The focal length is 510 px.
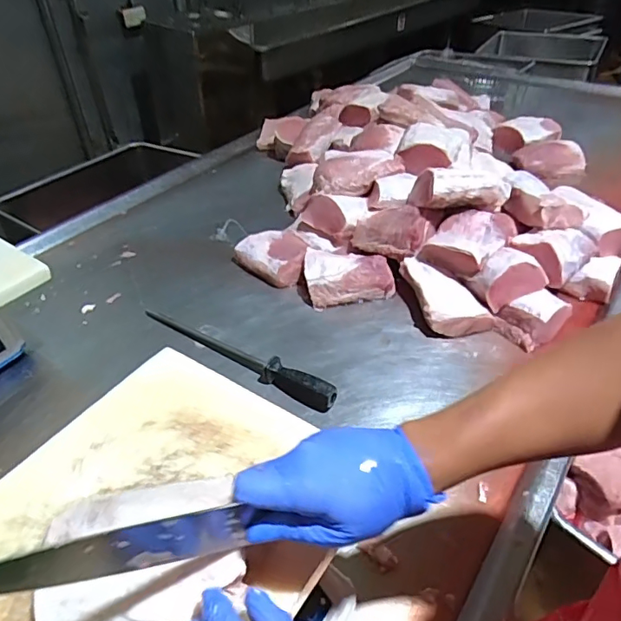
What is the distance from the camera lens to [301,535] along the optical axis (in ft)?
1.146

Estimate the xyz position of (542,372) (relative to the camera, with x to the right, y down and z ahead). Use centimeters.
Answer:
(17.3, 4.6, 38.0)

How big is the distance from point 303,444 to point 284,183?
1.067 m

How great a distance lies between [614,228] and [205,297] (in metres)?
0.782

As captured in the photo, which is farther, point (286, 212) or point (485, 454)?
point (286, 212)

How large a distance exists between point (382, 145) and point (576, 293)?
0.532 m

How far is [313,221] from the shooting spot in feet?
3.474

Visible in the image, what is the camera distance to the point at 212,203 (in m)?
1.356

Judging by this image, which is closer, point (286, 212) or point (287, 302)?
point (287, 302)

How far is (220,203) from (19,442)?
0.797 meters

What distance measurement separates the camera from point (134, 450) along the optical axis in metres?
0.517

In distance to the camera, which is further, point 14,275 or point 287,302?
point 287,302

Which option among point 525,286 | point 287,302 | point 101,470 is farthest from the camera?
point 287,302

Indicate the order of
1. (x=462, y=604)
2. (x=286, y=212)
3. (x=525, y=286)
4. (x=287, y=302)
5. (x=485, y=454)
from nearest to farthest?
(x=485, y=454) → (x=462, y=604) → (x=525, y=286) → (x=287, y=302) → (x=286, y=212)

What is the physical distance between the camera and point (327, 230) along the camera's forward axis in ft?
3.493

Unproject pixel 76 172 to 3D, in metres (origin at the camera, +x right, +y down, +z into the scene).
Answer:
(-0.922, -0.546, 2.007)

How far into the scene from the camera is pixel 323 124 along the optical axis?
1367 mm

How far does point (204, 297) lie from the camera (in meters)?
0.989

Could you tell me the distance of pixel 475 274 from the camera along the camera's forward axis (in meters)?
0.890

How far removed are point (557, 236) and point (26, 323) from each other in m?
0.986

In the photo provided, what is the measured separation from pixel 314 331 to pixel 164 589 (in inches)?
22.95

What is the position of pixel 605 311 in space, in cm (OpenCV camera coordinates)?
(54.3, 0.2, 93.5)

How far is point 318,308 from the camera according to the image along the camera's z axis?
3.130 feet
